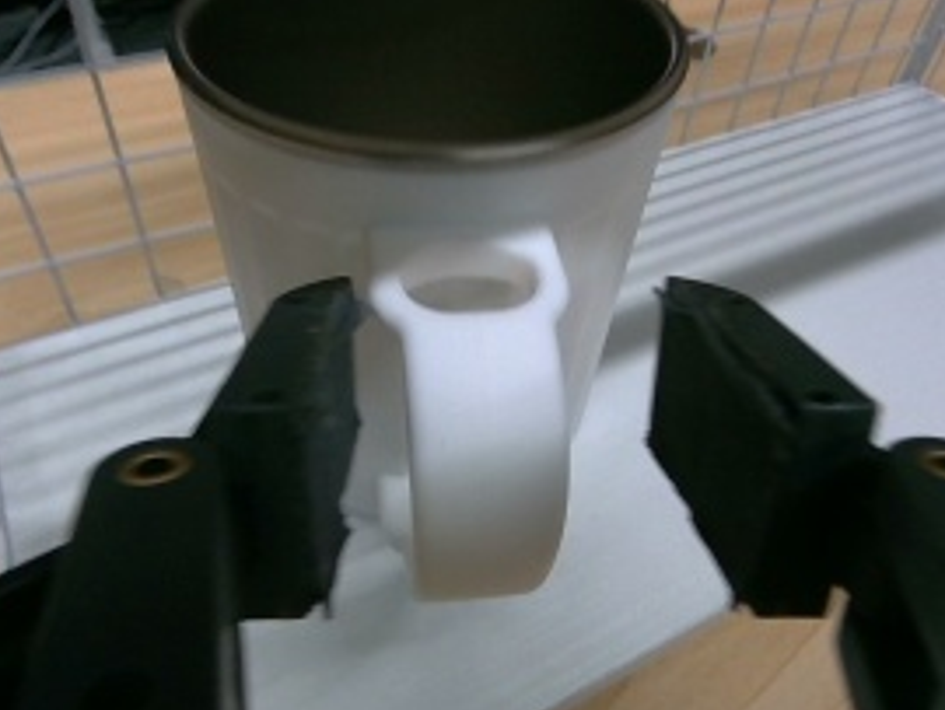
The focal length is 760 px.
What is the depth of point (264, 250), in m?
0.116
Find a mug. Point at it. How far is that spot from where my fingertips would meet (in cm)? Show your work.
Where the fingertips would meet: pixel (488, 327), depth ~ 10.8 cm
Mug: pixel (432, 82), depth ~ 17.3 cm
Ahead = object depth - fingertip depth = 17.3 - 10.8 = 6.5 cm
Right of the fingertips ~ -1.0 cm
Down from the fingertips ~ -5.9 cm
Straight-line distance = sqrt(ahead**2 + right**2 + down**2) = sqrt(6.5**2 + (-1.0)**2 + (-5.9)**2) = 8.8 cm
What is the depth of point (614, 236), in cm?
12.8
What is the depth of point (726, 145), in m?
0.297
